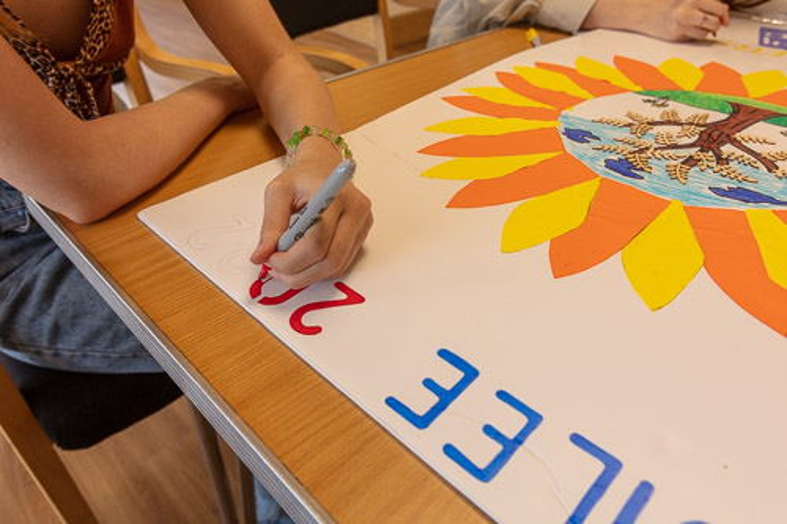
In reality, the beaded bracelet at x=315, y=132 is 56 mm wide.
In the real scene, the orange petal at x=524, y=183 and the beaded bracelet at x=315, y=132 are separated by 204 mm, point to point.
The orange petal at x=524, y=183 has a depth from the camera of 695 mm.
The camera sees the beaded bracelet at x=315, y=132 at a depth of 726 mm.
